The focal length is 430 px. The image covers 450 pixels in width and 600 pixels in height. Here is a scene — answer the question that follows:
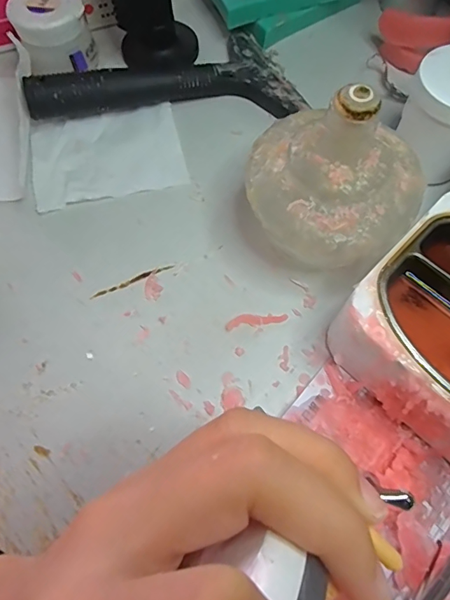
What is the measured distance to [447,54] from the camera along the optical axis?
0.242 m

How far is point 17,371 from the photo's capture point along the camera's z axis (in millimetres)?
239

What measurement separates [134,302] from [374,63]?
0.252 metres

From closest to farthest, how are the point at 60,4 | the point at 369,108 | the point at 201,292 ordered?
the point at 369,108 < the point at 201,292 < the point at 60,4

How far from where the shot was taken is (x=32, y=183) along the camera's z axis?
28.8 centimetres

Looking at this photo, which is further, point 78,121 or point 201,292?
point 78,121

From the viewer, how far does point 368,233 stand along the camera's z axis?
0.210m

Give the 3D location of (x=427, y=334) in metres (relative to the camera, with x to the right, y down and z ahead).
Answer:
(0.100, 0.017, 0.212)

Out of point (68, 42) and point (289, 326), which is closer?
point (289, 326)

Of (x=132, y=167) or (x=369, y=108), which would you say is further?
(x=132, y=167)

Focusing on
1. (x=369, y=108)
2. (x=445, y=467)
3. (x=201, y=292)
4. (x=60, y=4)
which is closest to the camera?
(x=369, y=108)

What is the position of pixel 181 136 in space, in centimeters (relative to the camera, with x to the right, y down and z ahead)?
(-3.1, -11.9, 30.7)

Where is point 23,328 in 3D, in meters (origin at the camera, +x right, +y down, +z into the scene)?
(-0.117, 0.016, 0.250)

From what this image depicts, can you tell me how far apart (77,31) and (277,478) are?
1.065 ft

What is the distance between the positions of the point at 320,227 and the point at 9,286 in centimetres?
18.8

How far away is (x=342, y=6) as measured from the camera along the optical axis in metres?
0.350

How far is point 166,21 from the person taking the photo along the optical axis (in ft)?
1.020

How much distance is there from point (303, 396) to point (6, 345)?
16.8 centimetres

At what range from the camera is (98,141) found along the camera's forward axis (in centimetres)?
30.4

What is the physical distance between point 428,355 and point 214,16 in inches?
12.74

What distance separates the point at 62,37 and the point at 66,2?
2.3cm

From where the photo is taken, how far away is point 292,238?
0.214 meters

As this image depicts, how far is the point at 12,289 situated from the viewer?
26.2 centimetres
